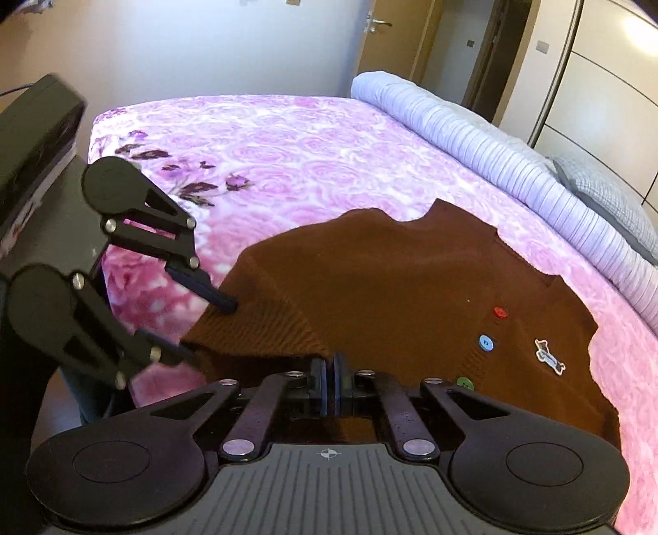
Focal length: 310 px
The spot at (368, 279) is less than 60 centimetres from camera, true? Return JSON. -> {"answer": true}
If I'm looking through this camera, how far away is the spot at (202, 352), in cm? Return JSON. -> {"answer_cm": 18}
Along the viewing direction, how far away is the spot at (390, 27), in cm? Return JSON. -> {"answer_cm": 146}
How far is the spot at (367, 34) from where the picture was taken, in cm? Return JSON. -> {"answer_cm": 143}
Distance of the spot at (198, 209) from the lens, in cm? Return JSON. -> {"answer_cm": 33}
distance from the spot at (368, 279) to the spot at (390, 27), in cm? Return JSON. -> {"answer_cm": 211}
